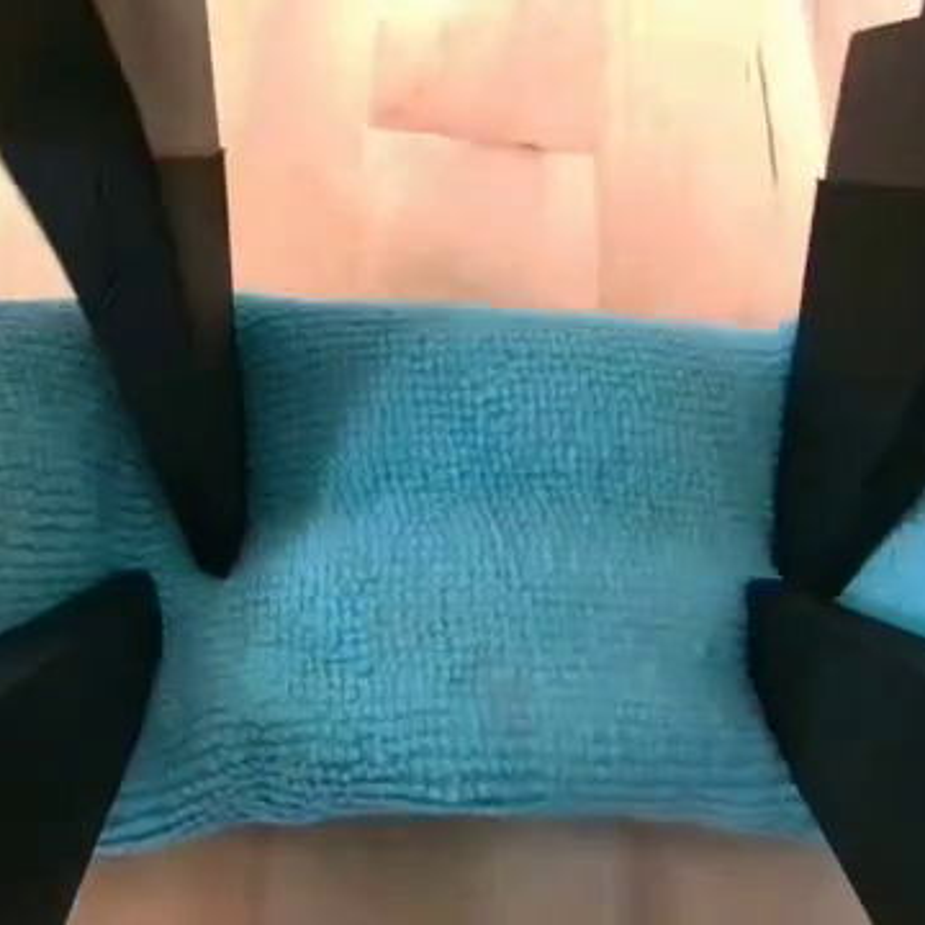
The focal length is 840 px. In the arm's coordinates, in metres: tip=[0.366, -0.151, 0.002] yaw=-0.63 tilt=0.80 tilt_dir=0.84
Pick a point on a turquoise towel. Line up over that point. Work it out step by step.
Turquoise towel: at (461, 651)
Going straight down, the gripper lands at: (451, 615)
Offset right in the picture ≈ -0.001 m
Offset up in the picture ≈ -0.007 m
Picture right, in the arm's axes = (cos(yaw), sin(yaw)) = (cos(-0.63), sin(-0.63)) = (0.808, -0.589)
Picture up, in the arm's axes = (-sin(yaw), cos(yaw)) = (0.589, 0.808)
Move = offset right × picture right + offset up × picture up = -0.001 × (0.808, -0.589) + (-0.007) × (0.589, 0.808) = (-0.005, -0.005) m
Goal = tip + move = (0.366, -0.151) + (-0.005, -0.005) = (0.361, -0.156) m
Distance to move = √((-0.005)² + (-0.005)²) = 0.007 m
Already lined up (within 0.02 m)? 0.007 < 0.02, so yes
